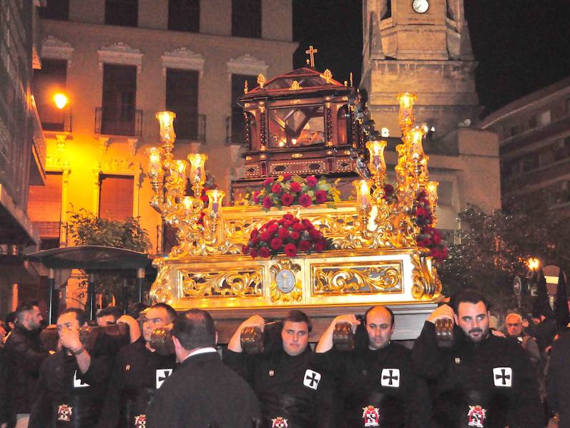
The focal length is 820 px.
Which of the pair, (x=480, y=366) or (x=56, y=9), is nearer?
(x=480, y=366)

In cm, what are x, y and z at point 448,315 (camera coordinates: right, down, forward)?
(122, 75, 605)

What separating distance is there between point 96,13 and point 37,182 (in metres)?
5.79

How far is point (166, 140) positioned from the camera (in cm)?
986

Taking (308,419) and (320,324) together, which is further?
(320,324)

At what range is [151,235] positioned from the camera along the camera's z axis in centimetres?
2445

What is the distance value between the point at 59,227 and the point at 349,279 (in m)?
16.4

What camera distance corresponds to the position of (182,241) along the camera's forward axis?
31.4 ft

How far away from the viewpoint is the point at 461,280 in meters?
29.7

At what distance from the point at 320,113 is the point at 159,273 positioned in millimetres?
3060

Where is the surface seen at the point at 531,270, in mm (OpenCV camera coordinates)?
(3501, 799, 11591)

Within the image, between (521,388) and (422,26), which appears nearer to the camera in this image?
(521,388)

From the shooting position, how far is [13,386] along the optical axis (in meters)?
8.33

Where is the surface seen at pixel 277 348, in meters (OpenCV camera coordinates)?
(-0.06, 1.10, 6.68)

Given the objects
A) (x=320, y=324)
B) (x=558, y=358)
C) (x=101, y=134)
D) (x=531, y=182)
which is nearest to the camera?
(x=558, y=358)

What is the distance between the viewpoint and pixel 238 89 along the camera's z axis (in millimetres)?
25848

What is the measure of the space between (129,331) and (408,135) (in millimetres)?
3972

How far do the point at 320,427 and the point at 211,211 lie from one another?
3.67m

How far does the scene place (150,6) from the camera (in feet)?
85.0

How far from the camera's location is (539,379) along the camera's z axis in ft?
32.6

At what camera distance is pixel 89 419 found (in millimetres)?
6861

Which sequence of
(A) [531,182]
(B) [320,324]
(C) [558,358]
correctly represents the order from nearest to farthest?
(C) [558,358]
(B) [320,324]
(A) [531,182]

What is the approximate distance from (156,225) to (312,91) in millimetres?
14623
